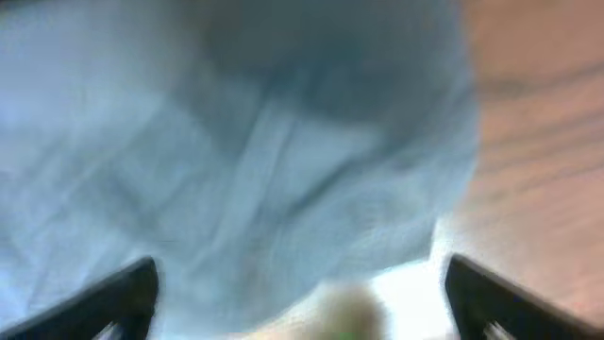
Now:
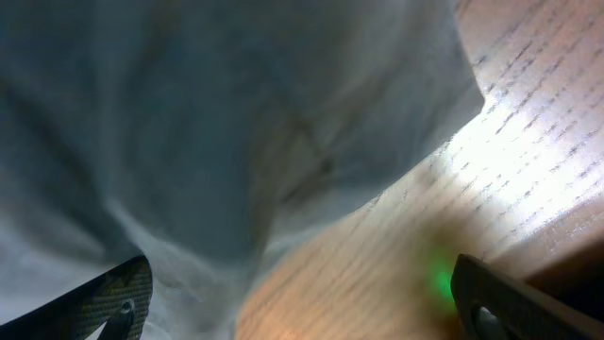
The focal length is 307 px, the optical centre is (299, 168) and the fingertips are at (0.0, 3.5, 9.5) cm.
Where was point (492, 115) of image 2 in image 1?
[431, 265]
